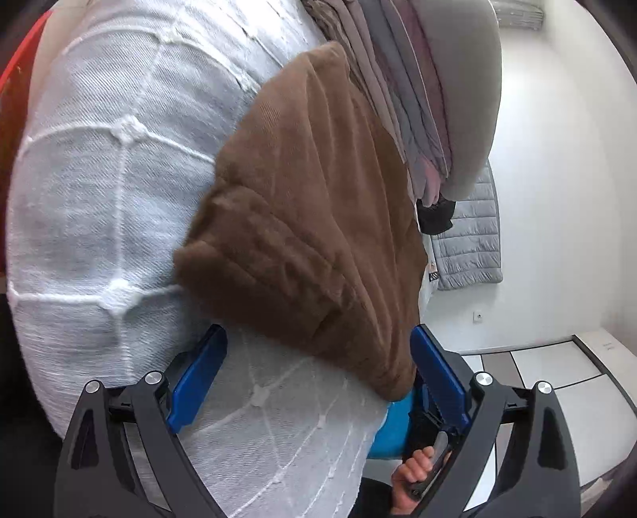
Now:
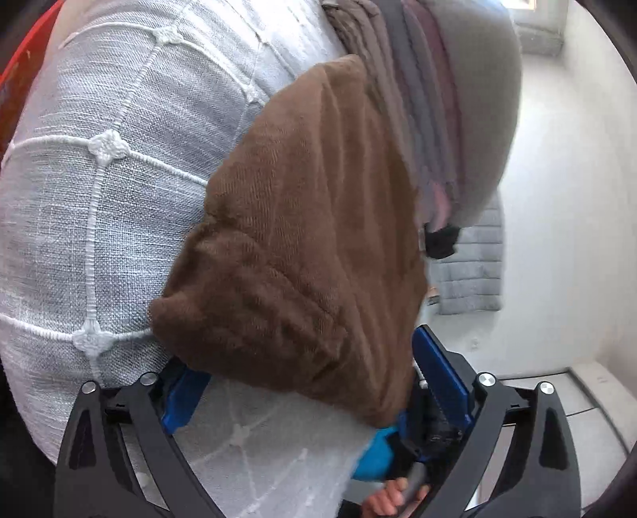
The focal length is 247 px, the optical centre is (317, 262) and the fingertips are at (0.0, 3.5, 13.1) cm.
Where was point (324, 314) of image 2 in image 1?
[322, 259]
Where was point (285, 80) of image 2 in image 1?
[273, 70]
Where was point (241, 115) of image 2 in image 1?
[238, 102]
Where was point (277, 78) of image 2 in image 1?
[266, 68]
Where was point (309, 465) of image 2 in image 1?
[327, 434]
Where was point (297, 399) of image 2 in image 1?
[311, 364]
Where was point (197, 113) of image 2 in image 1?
[201, 101]
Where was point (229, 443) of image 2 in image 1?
[251, 403]
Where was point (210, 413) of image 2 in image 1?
[231, 368]
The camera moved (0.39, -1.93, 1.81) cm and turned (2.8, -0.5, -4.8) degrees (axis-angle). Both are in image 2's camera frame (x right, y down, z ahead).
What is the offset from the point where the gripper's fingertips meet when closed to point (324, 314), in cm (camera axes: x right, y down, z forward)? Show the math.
Match in image 1: (322, 259)
Lens distortion: small
Corrected for the turn = (322, 259) rotated by (-2.8, 0.5, 4.8) degrees = (324, 272)
Parallax in y = 272 − 314 = -42 px
Pixels from centre = 272 − 262 = 10 px
Depth = (focal length × move down − pixels from centre × move ahead) / parallax = (247 × (-1.93) − 10 × 1.81) / (-42) = (-476.71 − 18.1) / (-42) = -494.81 / (-42) = 11.8 cm
Right of the camera = (x − centre x) × depth / focal length = (324 − 317) × 11.8 / 247 = 0.3 cm
Down from the camera = (y − centre y) × depth / focal length = (314 − 262) × 11.8 / 247 = 2.5 cm
From the fingertips = (right, down, depth) − fingertips = (0.3, 2.5, 11.8) − (0.0, 3.5, 13.1) = (0.3, -1.0, -1.3) cm
Between the fingers? maybe
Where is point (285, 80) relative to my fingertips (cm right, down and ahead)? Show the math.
Match in image 1: (273, 70)
Lens distortion: too large to triangulate
Depth by eye ≈ 19.6 cm
Right of the camera ≈ -3.2 cm
Down from the camera ≈ -18.2 cm
From the fingertips = (right, down, depth) − fingertips = (-3.2, -18.2, 19.6) − (0.0, 3.5, 13.1) = (-3.2, -21.7, 6.5) cm
Between the fingers? no
